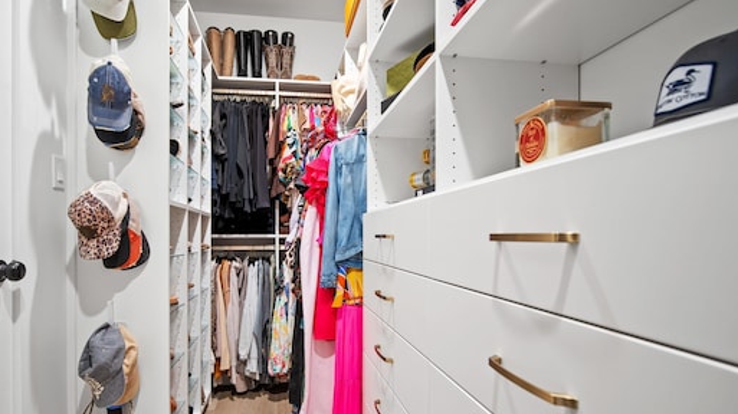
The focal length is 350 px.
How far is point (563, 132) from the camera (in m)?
0.610
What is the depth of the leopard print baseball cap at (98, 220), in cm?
113.4
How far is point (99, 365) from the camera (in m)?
1.182
